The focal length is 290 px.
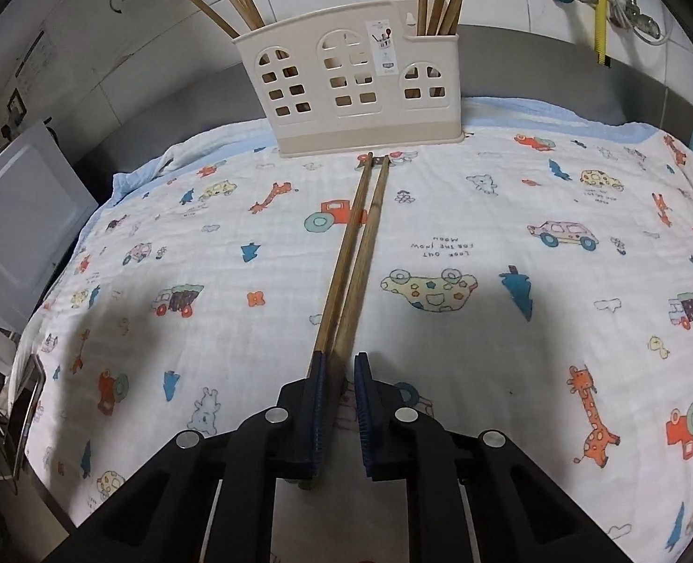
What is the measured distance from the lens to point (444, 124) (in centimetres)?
22.8

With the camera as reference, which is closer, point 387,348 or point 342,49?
point 387,348

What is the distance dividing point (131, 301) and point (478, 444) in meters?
0.263

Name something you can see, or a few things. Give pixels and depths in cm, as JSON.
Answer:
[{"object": "holder", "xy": [351, 83], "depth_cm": 20.6}]

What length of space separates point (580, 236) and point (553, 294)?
0.063m

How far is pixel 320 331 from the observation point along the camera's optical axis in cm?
14.4

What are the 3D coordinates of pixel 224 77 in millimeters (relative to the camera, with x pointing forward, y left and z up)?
(286, 158, 271)

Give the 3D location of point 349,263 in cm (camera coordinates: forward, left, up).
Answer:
(17.1, -0.2, 1.1)

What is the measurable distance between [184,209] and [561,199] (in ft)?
1.161

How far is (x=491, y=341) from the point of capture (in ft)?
0.404

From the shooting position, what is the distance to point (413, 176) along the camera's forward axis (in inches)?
8.39

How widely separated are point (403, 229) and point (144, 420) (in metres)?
0.205

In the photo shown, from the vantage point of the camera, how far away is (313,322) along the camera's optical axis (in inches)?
5.98

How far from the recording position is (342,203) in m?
0.209

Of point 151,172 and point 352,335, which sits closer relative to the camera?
point 352,335

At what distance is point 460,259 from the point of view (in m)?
0.156

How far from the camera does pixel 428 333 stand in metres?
0.134

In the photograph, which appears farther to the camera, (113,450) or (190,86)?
(190,86)
